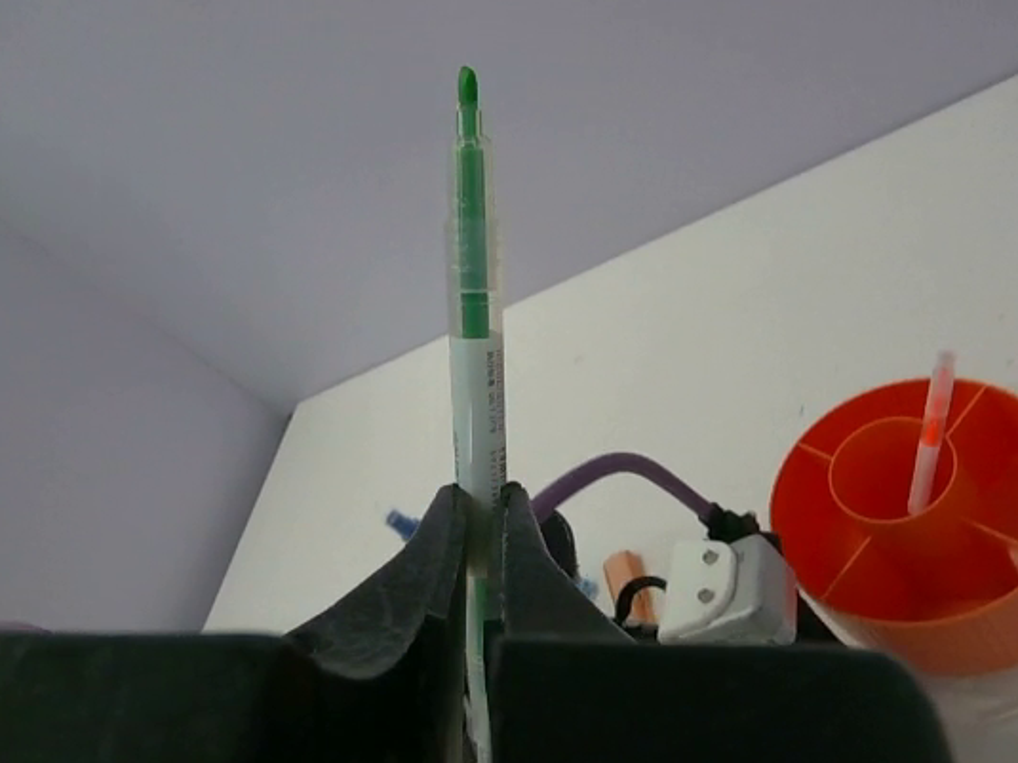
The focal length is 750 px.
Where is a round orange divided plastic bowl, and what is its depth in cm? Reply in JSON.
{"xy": [967, 586], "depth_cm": 40.1}
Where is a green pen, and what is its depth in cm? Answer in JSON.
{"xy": [478, 351], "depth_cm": 13.3}
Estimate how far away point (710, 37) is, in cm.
65.2
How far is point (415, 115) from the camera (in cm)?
76.1
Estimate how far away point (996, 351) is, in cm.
50.6
